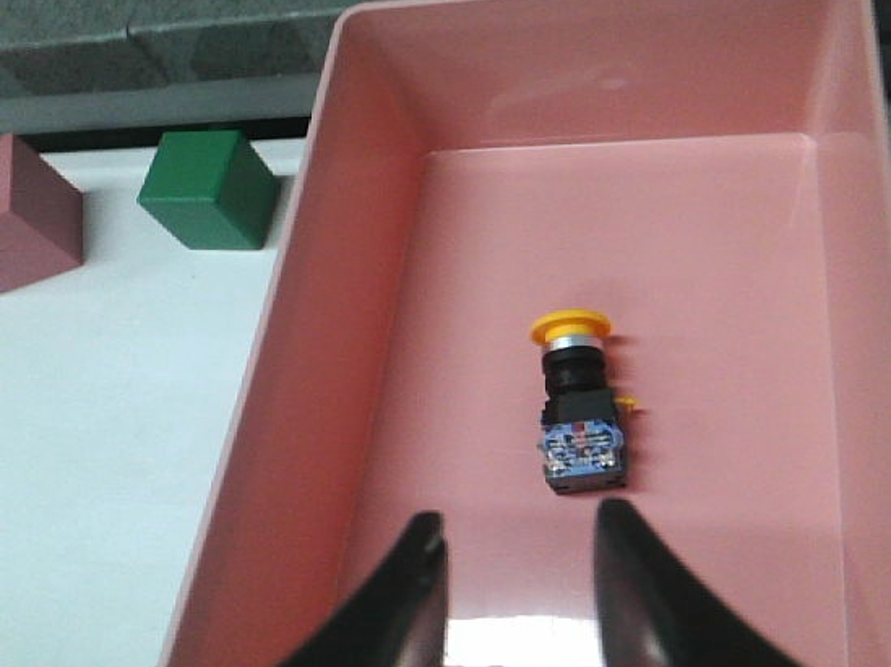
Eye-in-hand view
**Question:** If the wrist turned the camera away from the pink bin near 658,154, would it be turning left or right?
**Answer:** left

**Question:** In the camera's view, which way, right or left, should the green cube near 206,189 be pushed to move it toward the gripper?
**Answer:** right

